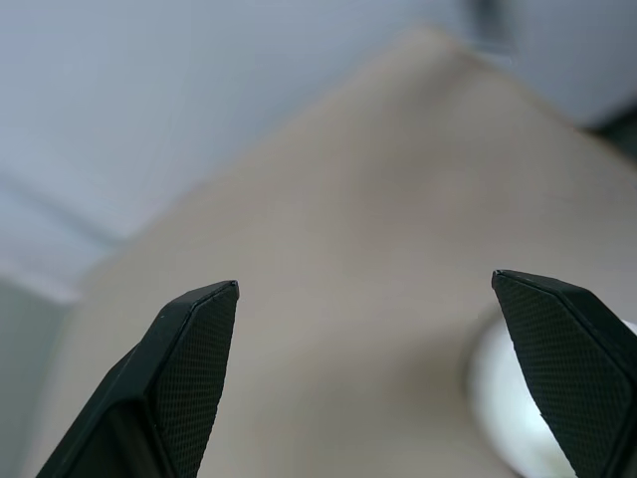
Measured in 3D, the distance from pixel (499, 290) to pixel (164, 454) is 8.5 cm.
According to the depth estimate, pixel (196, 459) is 7.2 cm from the camera.
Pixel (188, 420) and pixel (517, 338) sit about 7.5 cm from each other.
